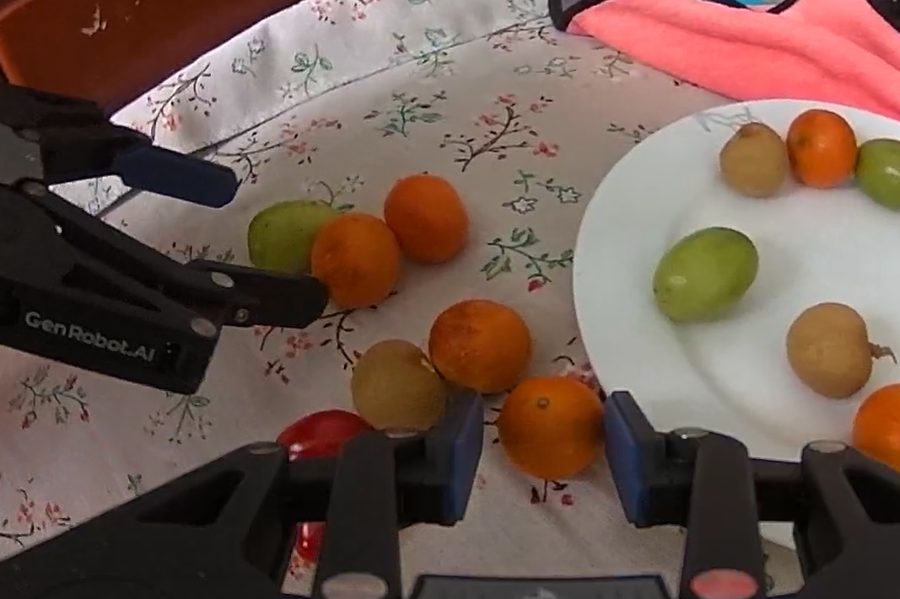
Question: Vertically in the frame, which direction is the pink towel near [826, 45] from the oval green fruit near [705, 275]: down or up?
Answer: up

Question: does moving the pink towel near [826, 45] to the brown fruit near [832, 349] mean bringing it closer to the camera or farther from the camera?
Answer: closer

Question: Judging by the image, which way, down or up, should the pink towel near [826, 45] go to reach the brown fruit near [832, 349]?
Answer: down

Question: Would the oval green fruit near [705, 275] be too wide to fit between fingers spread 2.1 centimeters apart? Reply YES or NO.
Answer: YES

